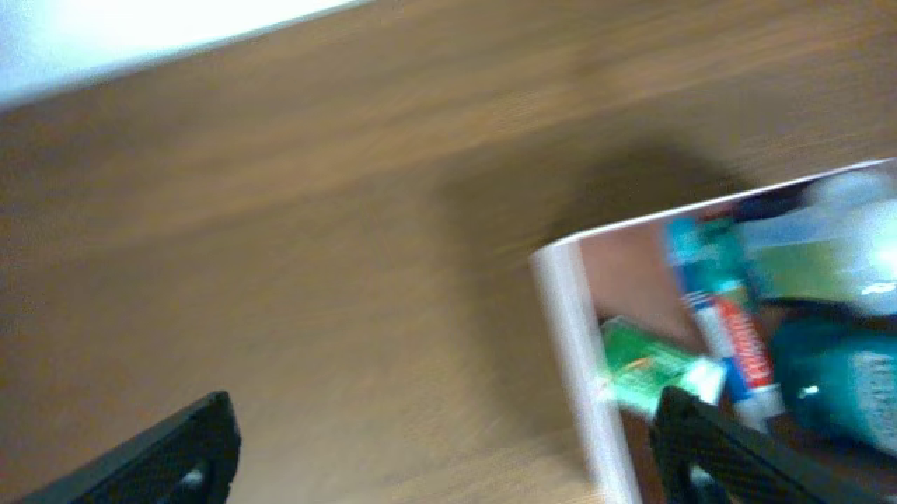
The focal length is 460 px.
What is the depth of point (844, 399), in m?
0.281
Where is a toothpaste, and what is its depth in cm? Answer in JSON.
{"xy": [711, 287], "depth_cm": 33.3}
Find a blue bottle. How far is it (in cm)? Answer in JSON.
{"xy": [833, 357], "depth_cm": 28.7}
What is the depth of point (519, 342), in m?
0.354
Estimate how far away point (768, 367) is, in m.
0.343
